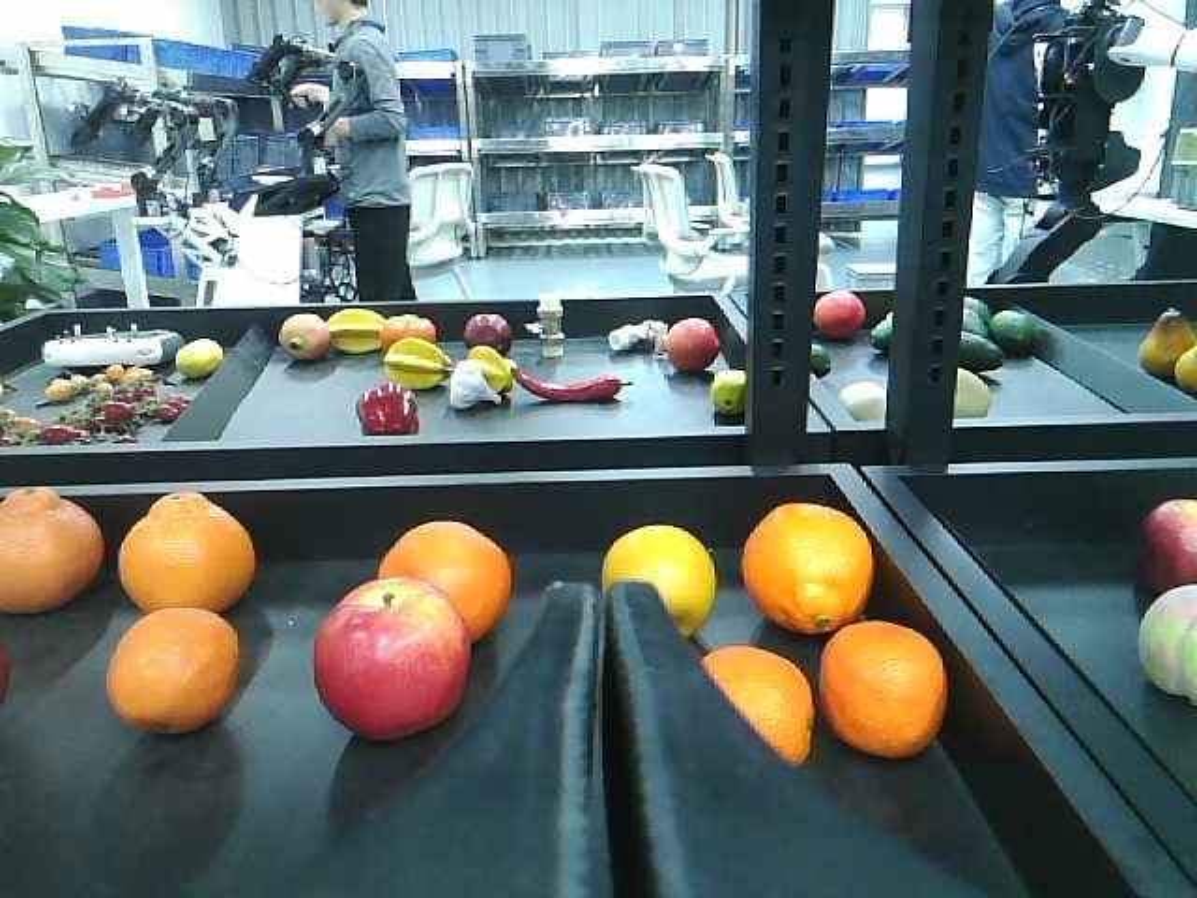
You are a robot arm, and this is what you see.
### Judging by the image, how wide do you think the red apple is? Answer in cm.
9.2

### For this image, determine the depth of the red apple. Answer in cm.
54.7

